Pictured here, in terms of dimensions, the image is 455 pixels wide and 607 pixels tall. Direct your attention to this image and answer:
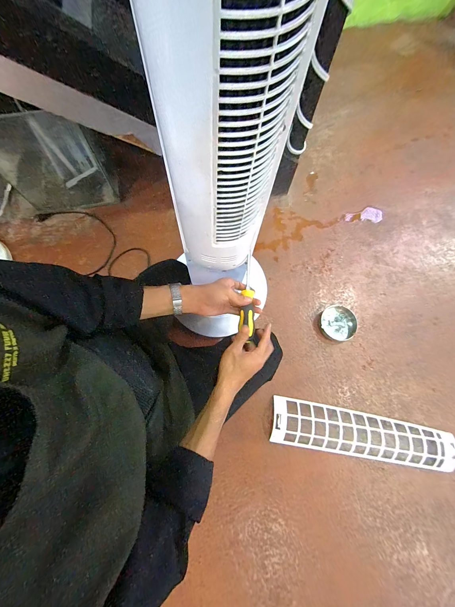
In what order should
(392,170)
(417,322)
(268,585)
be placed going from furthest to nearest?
(392,170) → (417,322) → (268,585)

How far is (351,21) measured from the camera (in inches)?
49.33

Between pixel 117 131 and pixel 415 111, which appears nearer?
pixel 117 131

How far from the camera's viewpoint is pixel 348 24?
4.135 ft

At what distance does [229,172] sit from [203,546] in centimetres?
88.0

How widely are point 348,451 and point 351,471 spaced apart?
2.27 inches

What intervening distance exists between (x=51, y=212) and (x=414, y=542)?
62.57 inches

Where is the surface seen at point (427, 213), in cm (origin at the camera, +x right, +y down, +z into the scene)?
(77.8, -34.5, 98.5)

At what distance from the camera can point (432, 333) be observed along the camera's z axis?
83.4 centimetres

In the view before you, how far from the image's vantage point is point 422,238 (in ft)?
3.14

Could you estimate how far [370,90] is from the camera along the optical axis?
116.9 centimetres

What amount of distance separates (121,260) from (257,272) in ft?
1.63

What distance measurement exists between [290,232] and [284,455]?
30.08 inches

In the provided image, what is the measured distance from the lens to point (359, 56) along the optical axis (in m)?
1.23

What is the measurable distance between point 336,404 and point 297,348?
0.21 meters

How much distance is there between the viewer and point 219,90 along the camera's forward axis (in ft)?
0.68

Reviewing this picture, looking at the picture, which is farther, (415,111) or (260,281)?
(415,111)

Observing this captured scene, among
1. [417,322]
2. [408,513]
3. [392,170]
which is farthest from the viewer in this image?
[392,170]

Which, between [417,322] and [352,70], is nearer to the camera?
[417,322]

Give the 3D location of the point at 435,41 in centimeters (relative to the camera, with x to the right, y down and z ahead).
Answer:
(98.9, -124.7, 125.1)

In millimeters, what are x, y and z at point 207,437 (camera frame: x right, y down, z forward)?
(-34, 219, 373)

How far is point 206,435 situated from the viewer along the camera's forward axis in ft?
1.23

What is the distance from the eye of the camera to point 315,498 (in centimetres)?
67.1
